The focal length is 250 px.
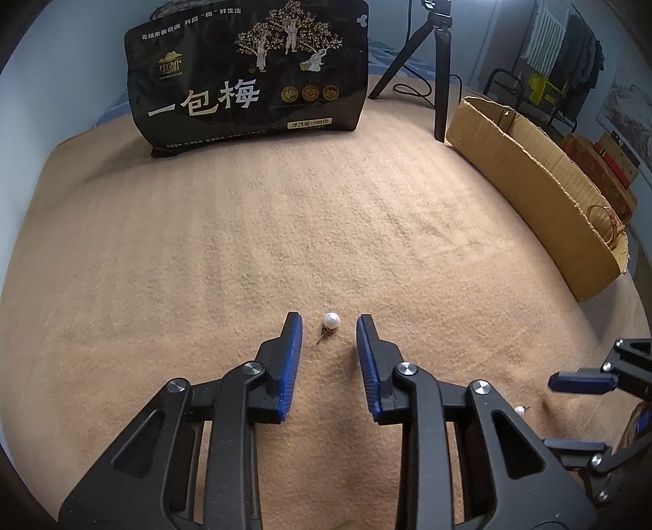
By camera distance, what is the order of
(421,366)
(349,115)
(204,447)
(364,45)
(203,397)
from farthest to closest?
(349,115), (364,45), (421,366), (204,447), (203,397)

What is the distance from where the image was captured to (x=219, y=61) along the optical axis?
0.159 m

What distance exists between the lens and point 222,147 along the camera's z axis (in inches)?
8.50

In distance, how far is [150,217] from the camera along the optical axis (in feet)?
0.534

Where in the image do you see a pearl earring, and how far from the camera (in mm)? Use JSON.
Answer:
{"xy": [329, 322], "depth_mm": 130}

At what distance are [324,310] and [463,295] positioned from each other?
93 millimetres

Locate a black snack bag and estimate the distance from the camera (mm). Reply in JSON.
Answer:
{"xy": [249, 73], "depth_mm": 177}

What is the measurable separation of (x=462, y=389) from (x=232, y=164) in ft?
0.745

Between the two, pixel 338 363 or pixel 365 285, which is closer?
pixel 338 363

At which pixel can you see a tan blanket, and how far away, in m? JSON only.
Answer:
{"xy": [285, 228], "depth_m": 0.166}

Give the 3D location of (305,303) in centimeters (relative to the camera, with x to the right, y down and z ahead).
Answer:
(-1.2, 2.5, 13.9)

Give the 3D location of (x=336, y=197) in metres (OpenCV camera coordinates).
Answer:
(0.007, -0.046, 0.187)

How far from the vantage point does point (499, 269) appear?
0.164 m

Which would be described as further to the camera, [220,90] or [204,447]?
[220,90]

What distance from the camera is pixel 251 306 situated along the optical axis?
0.135 m

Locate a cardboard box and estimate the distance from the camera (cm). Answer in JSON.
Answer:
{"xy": [530, 179], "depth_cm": 17.2}

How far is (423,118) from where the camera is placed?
0.299 m

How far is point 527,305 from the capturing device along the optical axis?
0.148 meters

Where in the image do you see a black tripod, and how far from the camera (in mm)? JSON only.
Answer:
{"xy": [441, 62], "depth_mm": 217}

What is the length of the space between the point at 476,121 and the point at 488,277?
0.169m

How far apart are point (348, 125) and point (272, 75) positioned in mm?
99

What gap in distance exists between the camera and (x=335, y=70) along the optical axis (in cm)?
19.0
